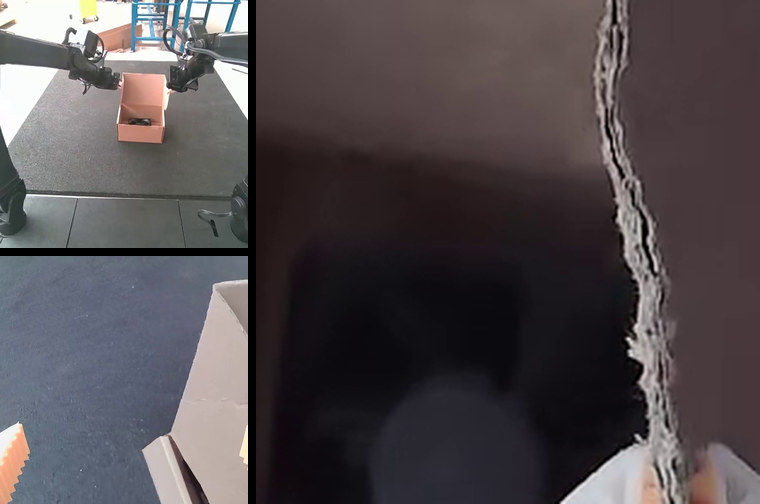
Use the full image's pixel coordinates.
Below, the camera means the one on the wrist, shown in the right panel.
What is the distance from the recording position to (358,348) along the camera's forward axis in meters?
0.302

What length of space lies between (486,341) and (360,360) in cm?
3.1

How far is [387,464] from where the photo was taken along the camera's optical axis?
0.971 feet

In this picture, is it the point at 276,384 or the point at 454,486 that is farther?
the point at 276,384

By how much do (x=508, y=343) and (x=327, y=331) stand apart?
0.045m

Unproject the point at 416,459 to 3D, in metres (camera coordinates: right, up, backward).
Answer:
(-0.021, -0.046, -0.294)

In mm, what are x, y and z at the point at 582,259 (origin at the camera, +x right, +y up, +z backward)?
(16, -2, -290)

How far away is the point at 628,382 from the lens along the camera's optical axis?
11.19 inches

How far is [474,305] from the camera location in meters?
0.294

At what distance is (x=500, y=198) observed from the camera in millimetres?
304

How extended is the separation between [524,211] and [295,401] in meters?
0.070

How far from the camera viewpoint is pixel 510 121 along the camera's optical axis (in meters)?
0.266

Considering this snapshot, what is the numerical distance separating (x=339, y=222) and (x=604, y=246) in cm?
7.4

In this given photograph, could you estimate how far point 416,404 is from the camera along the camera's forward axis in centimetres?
29.6

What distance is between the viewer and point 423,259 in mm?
299
